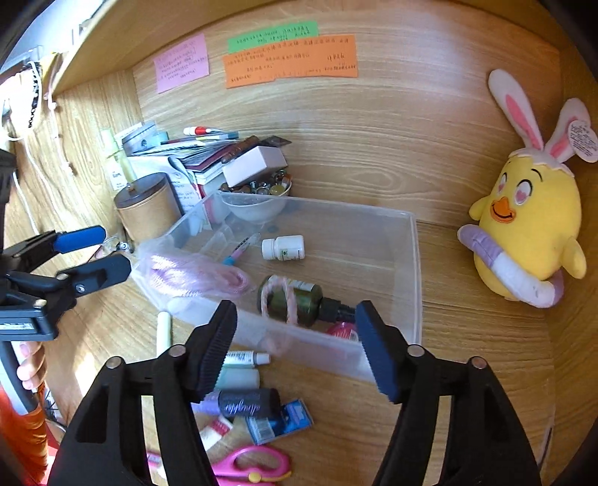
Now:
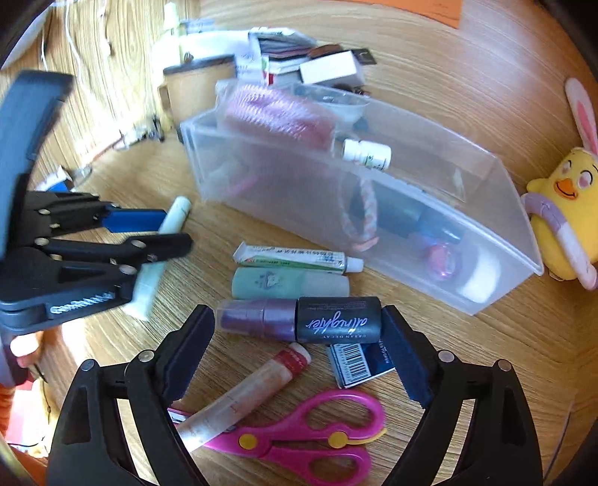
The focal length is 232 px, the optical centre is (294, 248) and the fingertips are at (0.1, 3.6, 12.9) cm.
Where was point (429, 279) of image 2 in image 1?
[334, 358]
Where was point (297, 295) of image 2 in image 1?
[220, 389]
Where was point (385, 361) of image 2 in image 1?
[291, 424]
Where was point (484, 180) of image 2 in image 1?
[401, 241]
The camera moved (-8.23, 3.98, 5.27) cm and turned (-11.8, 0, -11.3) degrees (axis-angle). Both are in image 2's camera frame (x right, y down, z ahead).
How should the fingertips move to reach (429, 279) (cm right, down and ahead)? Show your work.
In image 1: (334, 358)
Lens distortion: too large to triangulate
Estimated depth ≈ 13.5 cm
Right of the camera ≈ 9.0 cm
Down from the camera ≈ 2.1 cm
From the fingertips = (right, down, depth) − fingertips = (9.0, 2.1, 13.5) − (0.1, 3.6, 12.9) = (8.9, -1.5, 0.6) cm
Is that point where the fingertips would close? no
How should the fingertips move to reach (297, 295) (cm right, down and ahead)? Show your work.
In image 1: (220, 389)
Lens distortion: too large to triangulate
Estimated depth ≈ 13.1 cm
Right of the camera = (x − centre x) × depth / focal length = (297 − 294) × 13.1 / 232 = 0.2 cm
Down from the camera = (y − centre y) × depth / focal length = (295 − 248) × 13.1 / 232 = 2.7 cm
From the fingertips = (right, down, depth) − fingertips = (0.2, 2.7, 13.1) − (0.1, 3.6, 12.9) = (0.1, -0.9, 0.2) cm
Is that point where the fingertips would close? yes
